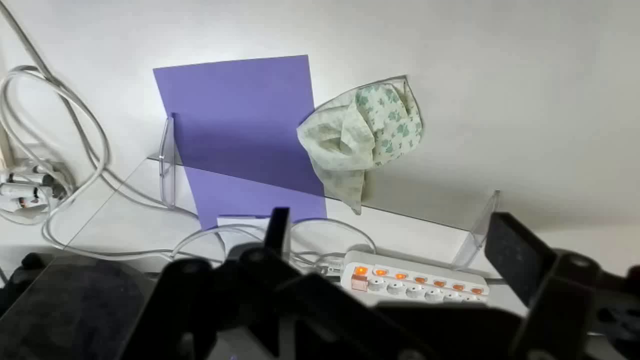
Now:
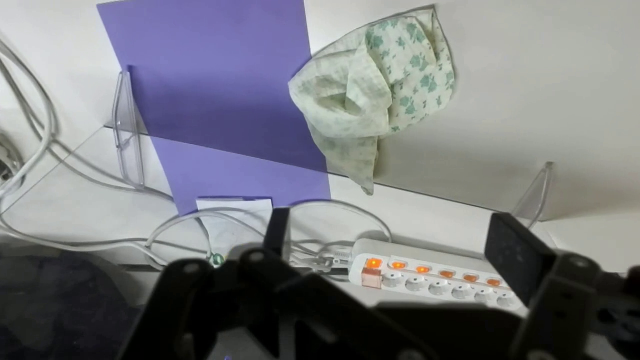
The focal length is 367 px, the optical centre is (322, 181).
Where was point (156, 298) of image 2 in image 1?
on the gripper
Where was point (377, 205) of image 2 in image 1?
[364, 223]
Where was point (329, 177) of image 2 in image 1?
[326, 200]
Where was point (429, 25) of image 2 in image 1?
[402, 90]
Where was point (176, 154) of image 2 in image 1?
[205, 181]
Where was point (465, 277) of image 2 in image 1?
[435, 283]
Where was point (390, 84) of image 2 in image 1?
[373, 131]
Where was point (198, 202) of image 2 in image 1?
[218, 219]
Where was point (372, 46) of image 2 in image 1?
[360, 103]
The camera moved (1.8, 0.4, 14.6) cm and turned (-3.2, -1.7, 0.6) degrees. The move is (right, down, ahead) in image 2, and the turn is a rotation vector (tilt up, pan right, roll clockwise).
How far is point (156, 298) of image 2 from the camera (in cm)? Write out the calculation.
Same point in image 1: it moves with the camera, so can't triangulate
Depth ≈ 9.4 cm
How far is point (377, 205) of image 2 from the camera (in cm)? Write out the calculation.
Same point in image 1: (364, 223)
Lens distortion: small
Without the rotation = (364, 223) rotated by (3.2, 1.7, -0.6) degrees = (375, 202)
Disparity in y = 202 - 205 = -3 px, too small to triangulate
Depth ≈ 60.0 cm
